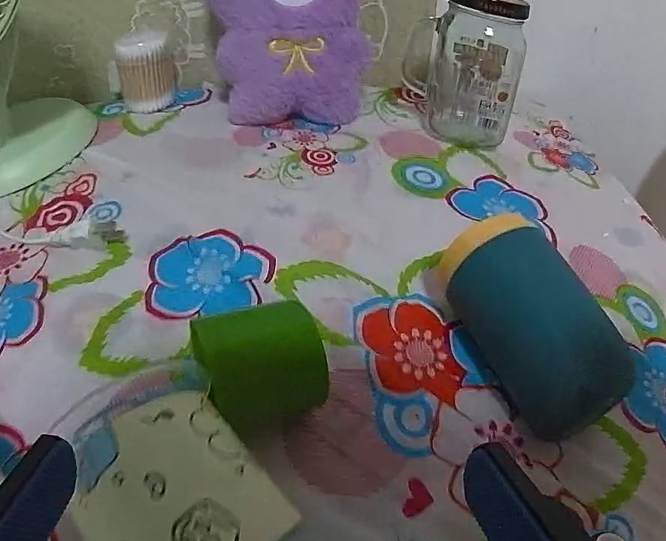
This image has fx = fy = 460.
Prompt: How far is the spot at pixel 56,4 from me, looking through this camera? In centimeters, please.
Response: 35cm from the camera.

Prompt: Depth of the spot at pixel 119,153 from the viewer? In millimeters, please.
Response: Maybe 360mm.

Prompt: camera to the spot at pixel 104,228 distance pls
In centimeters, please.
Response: About 27cm from the camera.

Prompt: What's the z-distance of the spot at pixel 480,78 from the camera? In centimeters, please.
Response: Maybe 36cm.

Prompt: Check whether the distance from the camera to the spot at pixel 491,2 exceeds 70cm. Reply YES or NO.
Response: NO.

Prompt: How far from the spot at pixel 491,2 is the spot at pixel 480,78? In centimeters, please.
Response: Around 7cm, point to point.

